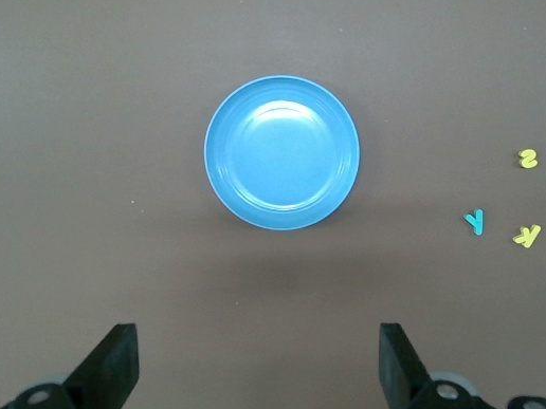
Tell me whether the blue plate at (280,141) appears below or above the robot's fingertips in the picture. Above
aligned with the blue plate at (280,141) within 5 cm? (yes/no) No
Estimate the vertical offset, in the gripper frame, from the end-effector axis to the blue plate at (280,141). Up 7.7 cm
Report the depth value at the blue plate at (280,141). 53.8 cm
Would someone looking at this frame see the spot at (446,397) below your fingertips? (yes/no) Yes
